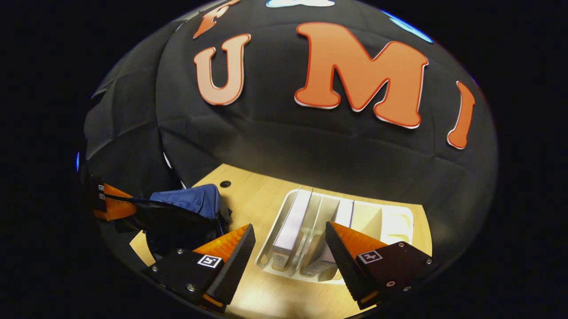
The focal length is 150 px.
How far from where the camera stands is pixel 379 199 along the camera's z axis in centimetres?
52.6

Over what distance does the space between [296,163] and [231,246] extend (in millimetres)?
469

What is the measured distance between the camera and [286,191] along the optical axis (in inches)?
23.61

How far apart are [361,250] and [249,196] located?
0.533m

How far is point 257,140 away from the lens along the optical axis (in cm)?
52.1

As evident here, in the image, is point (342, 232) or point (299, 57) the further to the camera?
point (299, 57)

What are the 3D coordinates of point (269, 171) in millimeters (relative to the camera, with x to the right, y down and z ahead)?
(-70, 46, 643)

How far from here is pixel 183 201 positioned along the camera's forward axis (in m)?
0.365

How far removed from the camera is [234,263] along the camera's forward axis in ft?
0.234

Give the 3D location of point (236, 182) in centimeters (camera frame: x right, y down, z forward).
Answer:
(-22.6, 10.6, 63.4)

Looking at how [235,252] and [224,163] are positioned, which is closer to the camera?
[235,252]

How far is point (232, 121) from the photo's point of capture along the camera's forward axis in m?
0.481

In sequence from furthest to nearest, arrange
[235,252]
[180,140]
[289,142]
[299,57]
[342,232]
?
1. [180,140]
2. [289,142]
3. [299,57]
4. [342,232]
5. [235,252]

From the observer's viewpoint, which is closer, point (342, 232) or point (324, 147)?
point (342, 232)

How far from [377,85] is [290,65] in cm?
22.3

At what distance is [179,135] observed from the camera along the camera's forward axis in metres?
0.586

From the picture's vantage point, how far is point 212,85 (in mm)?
381

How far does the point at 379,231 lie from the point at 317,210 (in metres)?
0.180

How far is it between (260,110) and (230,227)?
17.80 inches

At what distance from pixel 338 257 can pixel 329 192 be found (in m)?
0.534

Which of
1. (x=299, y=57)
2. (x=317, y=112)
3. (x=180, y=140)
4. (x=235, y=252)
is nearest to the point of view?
(x=235, y=252)

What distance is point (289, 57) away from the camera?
266 millimetres

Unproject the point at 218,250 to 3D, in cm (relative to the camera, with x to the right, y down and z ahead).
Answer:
(-5.3, 7.9, 8.3)
